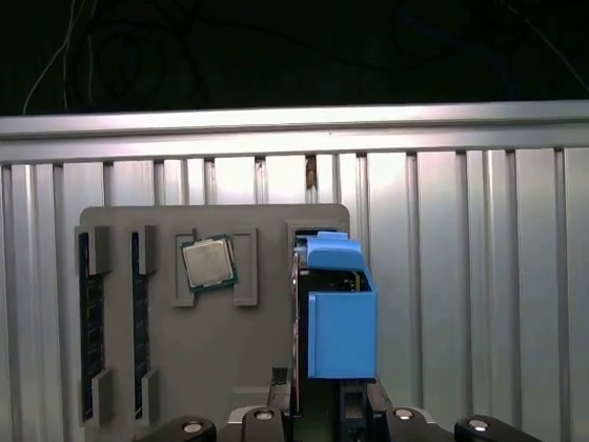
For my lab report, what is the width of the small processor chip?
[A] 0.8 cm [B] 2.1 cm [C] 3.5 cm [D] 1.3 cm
C
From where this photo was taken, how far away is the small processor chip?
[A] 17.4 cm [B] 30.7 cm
B
